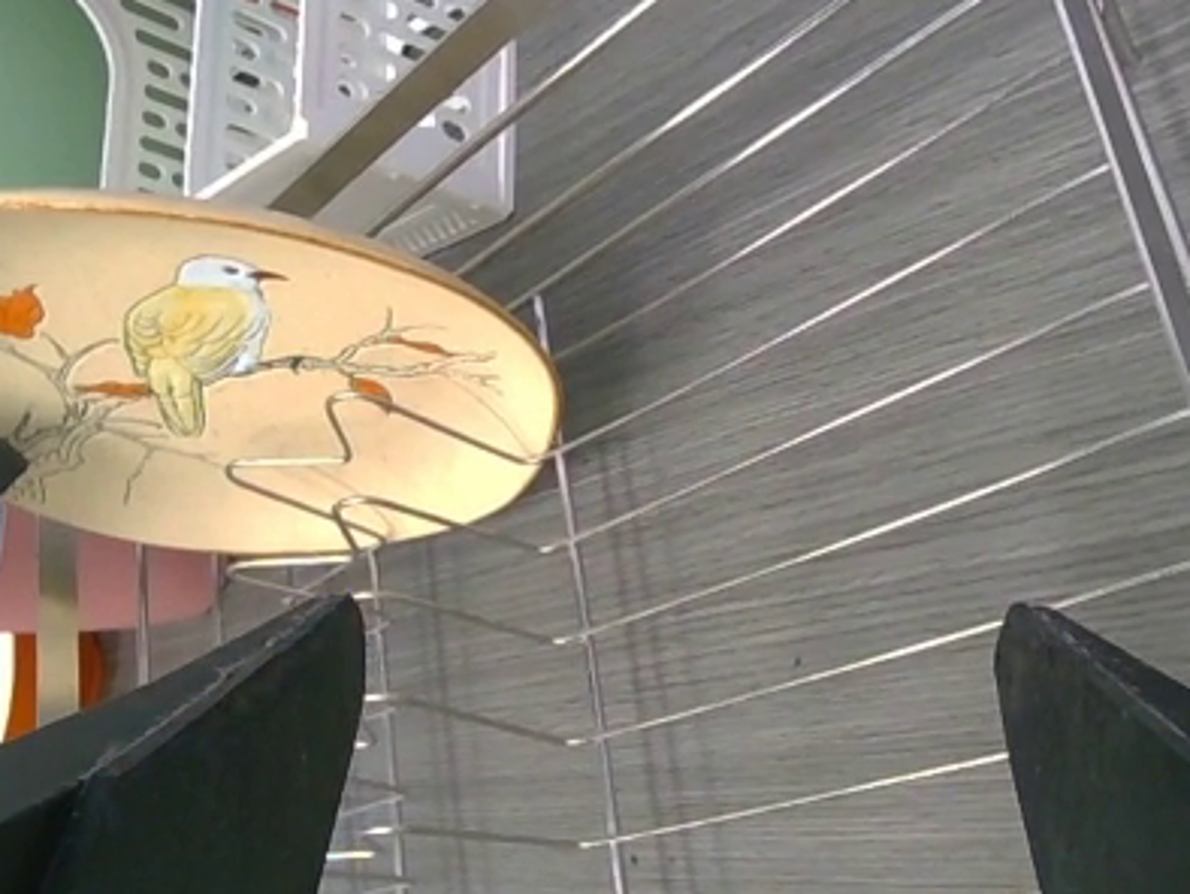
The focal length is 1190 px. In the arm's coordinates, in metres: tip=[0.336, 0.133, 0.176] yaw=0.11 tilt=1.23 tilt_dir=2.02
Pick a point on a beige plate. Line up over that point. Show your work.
Beige plate: at (152, 339)
Going straight down, the gripper lands at: (1170, 685)
Gap right in the picture ≈ -0.212 m
Gap up in the picture ≈ 0.093 m
Picture right, in the arm's axes = (cos(yaw), sin(yaw)) = (cos(0.11), sin(0.11)) = (0.994, 0.110)
Picture up, in the arm's axes = (-sin(yaw), cos(yaw)) = (-0.110, 0.994)
Move = gap right × picture right + gap up × picture up = -0.212 × (0.994, 0.110) + 0.093 × (-0.110, 0.994) = (-0.221, 0.069) m
New position = tip + move = (0.336, 0.133) + (-0.221, 0.069) = (0.115, 0.202) m
Length of the move = √((-0.221)² + 0.069²) = 0.232 m
Lined up before moving (within 0.02 m)? 0.232 ≥ 0.02, so no
